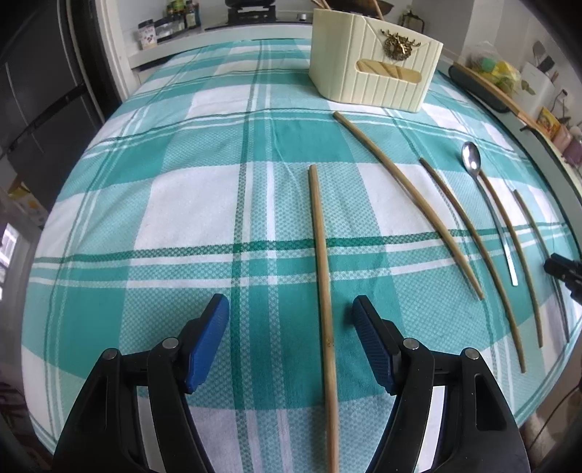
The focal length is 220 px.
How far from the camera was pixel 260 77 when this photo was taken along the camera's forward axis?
0.916 ft

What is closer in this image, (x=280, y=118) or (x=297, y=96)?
(x=280, y=118)

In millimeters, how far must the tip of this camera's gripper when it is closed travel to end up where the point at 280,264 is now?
21

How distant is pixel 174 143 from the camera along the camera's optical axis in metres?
0.19

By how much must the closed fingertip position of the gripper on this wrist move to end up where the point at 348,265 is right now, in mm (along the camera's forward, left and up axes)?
(2, -36, 20)

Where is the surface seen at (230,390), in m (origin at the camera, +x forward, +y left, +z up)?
(0.094, 0.030, -0.077)

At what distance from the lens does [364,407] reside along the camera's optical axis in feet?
0.29

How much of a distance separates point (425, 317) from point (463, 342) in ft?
0.13

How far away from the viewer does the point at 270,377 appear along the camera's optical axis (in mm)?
99

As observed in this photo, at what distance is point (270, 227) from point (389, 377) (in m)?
0.11

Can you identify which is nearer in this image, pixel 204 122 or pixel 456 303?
pixel 456 303

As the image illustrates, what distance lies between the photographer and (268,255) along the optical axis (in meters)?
0.13

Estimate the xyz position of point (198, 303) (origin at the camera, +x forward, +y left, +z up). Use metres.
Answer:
(0.117, 0.052, -0.036)

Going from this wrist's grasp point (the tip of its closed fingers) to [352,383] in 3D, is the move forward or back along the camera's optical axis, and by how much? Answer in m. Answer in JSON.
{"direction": "back", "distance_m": 0.033}

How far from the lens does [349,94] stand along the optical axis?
0.23m

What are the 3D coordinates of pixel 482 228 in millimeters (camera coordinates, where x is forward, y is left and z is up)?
(151, -180, 12)

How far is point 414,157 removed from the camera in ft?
0.62

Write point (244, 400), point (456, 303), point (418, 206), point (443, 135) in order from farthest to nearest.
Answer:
point (443, 135), point (418, 206), point (456, 303), point (244, 400)

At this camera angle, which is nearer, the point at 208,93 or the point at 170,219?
the point at 170,219

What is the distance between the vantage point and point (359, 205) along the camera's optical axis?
15.6cm

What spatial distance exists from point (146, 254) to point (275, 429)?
0.438 feet

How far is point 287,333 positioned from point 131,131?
292 millimetres

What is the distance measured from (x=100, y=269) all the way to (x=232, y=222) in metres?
0.11

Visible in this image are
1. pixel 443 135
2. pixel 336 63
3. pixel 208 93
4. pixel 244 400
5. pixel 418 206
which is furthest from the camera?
pixel 208 93

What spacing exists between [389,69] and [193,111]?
0.803ft

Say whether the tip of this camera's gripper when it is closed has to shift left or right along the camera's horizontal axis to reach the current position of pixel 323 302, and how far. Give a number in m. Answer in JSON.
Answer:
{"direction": "right", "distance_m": 0.019}

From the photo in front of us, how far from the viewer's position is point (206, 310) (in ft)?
0.32
